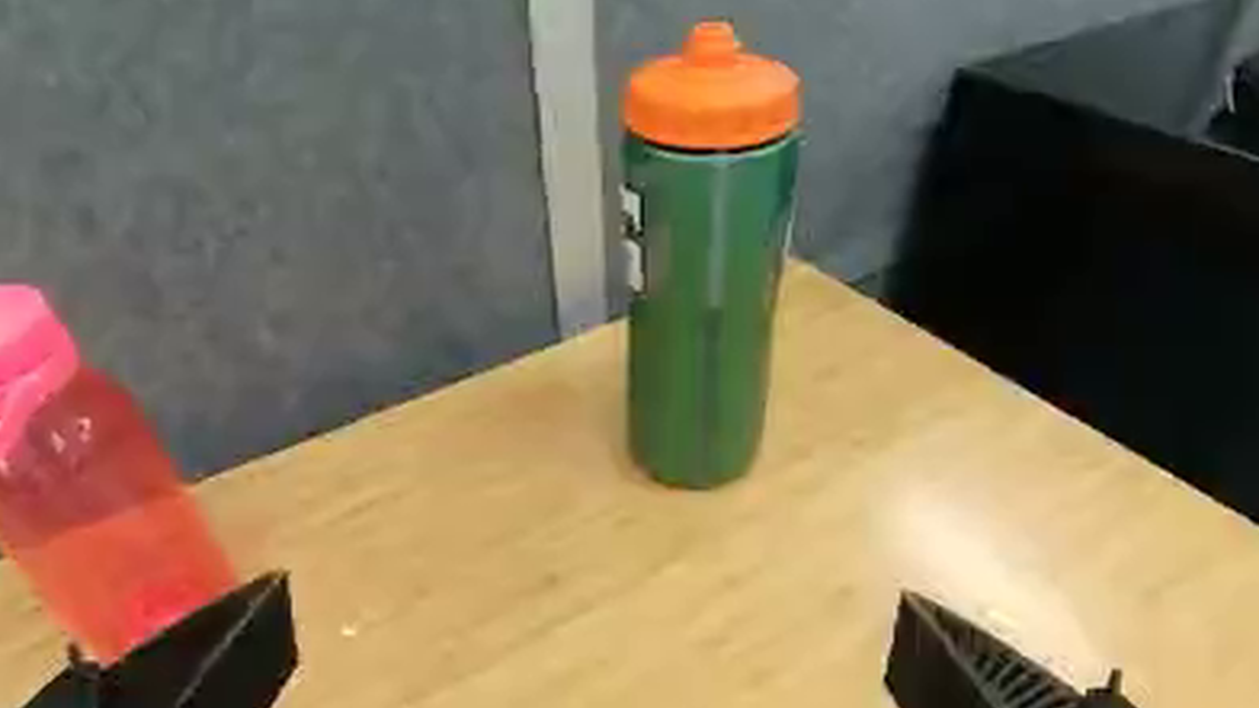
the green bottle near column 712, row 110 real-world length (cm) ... 21.6
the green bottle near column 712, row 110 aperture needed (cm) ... 6.8
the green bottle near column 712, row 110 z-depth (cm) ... 28.5
